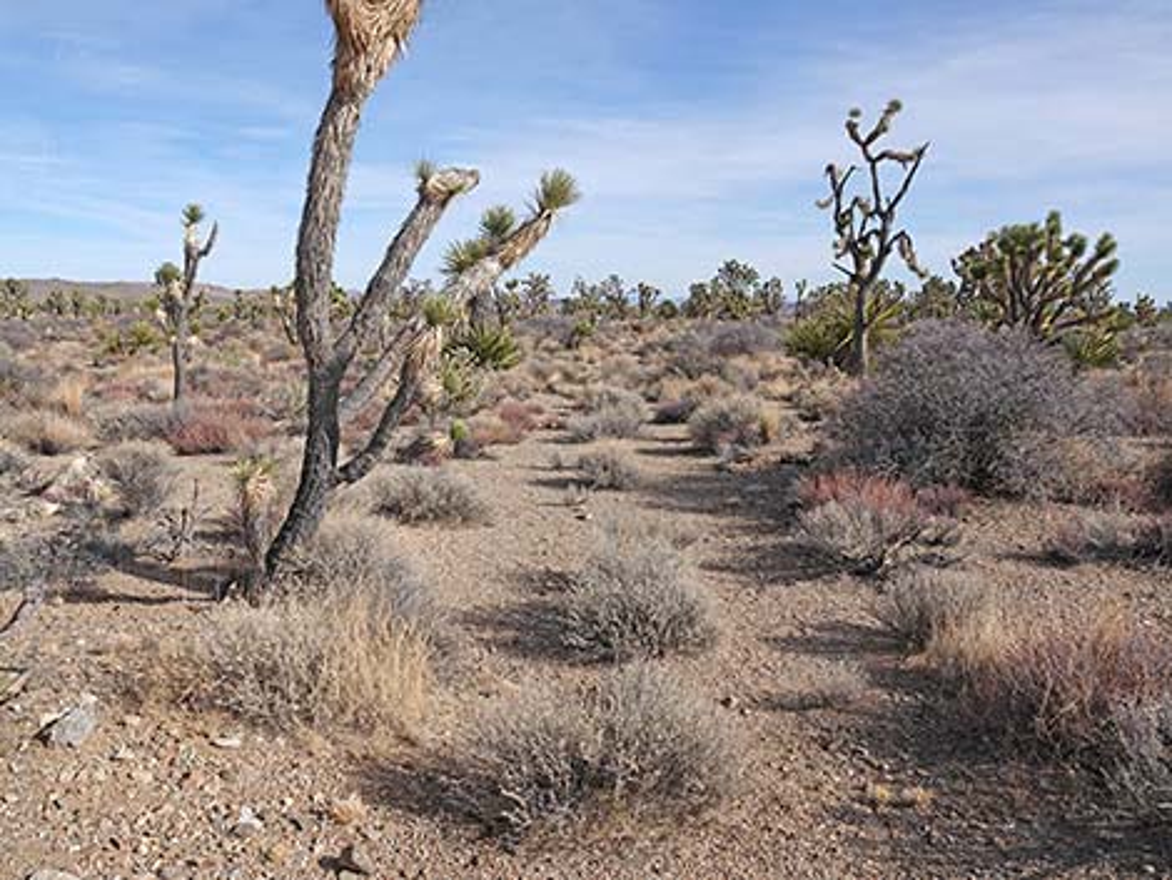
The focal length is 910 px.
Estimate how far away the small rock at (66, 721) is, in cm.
459.0
